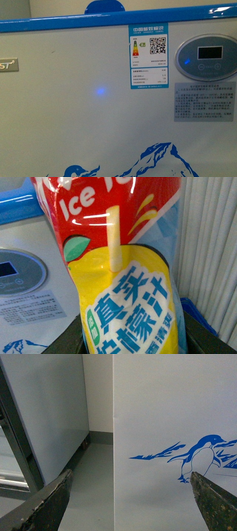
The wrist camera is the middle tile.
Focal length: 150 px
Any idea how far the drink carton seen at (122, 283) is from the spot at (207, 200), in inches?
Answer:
About 18.2 inches
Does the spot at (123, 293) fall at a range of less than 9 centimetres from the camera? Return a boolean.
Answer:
True
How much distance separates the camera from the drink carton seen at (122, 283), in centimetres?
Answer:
About 6.1 centimetres
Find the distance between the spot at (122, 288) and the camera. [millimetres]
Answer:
About 61 millimetres
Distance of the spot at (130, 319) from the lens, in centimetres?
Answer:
About 6.1 centimetres
